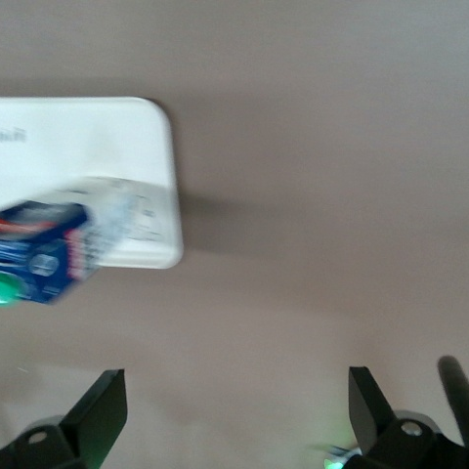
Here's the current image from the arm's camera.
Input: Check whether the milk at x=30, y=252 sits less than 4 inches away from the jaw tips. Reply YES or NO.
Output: NO.
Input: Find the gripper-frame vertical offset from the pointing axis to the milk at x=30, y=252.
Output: 1.2 inches up.
